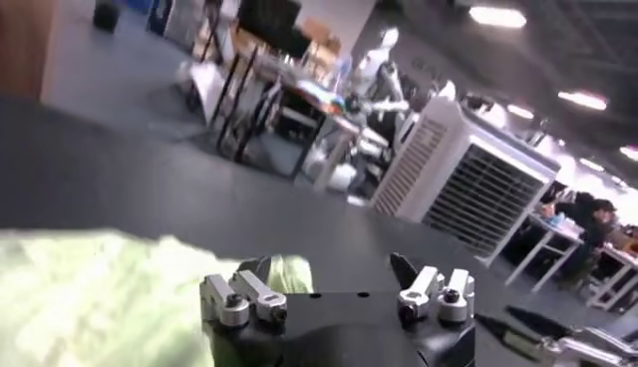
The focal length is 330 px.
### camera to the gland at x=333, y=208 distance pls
I can't spot any gland.

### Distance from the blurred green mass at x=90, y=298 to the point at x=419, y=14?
694.7 centimeters

